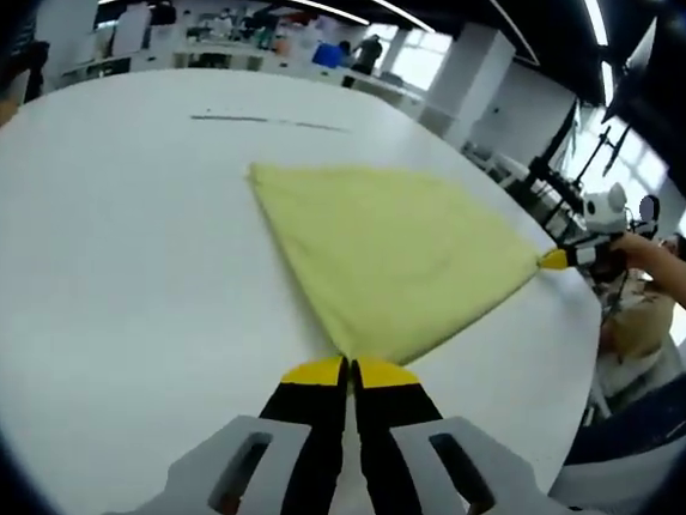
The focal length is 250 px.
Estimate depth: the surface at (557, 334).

22.0 cm

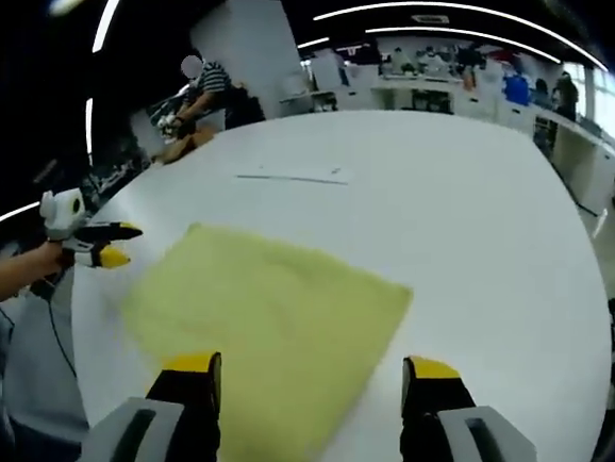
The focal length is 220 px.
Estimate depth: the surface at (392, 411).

11.3 cm

